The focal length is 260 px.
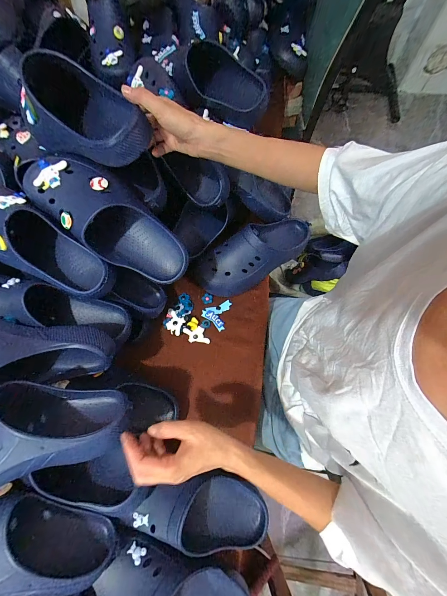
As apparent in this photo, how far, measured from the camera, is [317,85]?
88.9 centimetres

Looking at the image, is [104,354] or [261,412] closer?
[104,354]

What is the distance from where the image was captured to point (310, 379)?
14.51 inches

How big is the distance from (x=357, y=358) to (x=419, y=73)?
2140 millimetres

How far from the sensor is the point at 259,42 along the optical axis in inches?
31.48

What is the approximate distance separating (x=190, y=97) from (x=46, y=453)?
0.65m

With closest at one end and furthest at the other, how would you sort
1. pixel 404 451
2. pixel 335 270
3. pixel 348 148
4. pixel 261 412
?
pixel 404 451
pixel 348 148
pixel 261 412
pixel 335 270

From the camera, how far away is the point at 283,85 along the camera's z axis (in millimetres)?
881

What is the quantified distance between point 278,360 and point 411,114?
2.05 metres

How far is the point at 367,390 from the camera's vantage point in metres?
0.25

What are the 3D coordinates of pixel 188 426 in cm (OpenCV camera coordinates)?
(-4.4, 16.4, 32.8)

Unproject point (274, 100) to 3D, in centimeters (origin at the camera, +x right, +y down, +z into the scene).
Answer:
(18.3, -70.4, 91.2)

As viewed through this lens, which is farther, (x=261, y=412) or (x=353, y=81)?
(x=353, y=81)

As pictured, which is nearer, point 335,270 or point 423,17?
point 335,270

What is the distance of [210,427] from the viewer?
33.3cm

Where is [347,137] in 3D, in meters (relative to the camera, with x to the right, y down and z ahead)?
(0.828, -1.071, 1.708)

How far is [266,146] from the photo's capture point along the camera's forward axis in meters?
0.40

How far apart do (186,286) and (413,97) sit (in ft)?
6.77

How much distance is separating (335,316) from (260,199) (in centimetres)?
34.2

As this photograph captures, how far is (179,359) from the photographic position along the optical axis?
56.4cm

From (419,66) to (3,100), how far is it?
6.859ft

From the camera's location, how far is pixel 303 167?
42.3cm

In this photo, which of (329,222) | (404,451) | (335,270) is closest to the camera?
(404,451)
